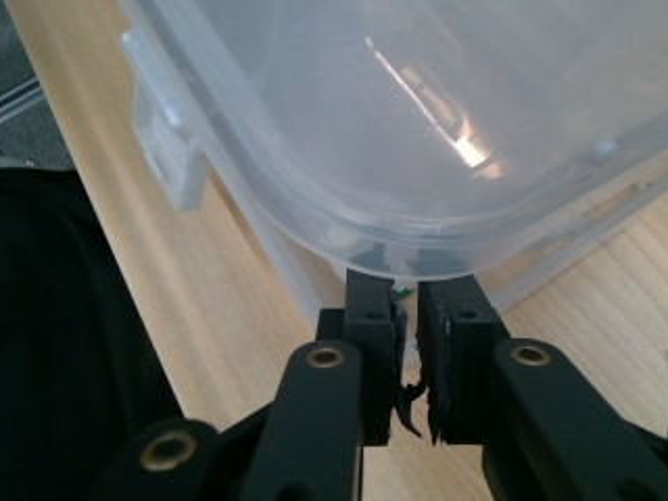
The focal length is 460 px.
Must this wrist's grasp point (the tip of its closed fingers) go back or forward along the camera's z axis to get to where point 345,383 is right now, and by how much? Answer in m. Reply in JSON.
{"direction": "back", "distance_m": 0.048}

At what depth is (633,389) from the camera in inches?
8.04

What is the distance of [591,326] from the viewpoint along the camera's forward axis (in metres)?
0.217

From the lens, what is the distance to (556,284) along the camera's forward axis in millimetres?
228

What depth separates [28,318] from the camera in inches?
9.71

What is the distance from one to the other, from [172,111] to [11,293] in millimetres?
144

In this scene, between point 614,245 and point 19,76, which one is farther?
point 19,76

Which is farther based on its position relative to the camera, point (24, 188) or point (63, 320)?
point (24, 188)

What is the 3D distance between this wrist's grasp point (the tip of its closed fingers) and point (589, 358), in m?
0.155

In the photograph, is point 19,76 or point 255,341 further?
point 19,76

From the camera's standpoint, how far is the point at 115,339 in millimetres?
269

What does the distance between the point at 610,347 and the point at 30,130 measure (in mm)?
1451

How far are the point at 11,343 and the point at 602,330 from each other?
29.1 centimetres

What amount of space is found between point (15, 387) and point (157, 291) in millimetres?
80

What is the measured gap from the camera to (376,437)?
7.6cm

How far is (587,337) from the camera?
8.52 inches

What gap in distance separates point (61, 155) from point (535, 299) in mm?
1289

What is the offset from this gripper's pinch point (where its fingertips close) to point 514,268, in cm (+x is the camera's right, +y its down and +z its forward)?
(7.9, 0.3, 12.1)

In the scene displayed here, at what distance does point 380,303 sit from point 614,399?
0.184 meters

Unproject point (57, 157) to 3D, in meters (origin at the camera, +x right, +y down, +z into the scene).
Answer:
(-0.703, -0.238, 1.204)

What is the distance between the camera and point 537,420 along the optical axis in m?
0.053

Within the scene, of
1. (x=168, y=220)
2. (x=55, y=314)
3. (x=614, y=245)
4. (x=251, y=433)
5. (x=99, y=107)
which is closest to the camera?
(x=251, y=433)

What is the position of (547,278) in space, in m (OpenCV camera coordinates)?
(0.112, 0.015, 0.229)

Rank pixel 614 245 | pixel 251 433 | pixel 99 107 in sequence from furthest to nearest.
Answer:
1. pixel 99 107
2. pixel 614 245
3. pixel 251 433

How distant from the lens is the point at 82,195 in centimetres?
35.5

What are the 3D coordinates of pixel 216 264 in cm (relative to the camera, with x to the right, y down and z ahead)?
(-6.9, 0.8, 27.2)

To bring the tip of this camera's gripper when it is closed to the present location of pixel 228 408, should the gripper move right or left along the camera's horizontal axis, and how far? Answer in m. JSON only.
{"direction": "left", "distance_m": 0.071}
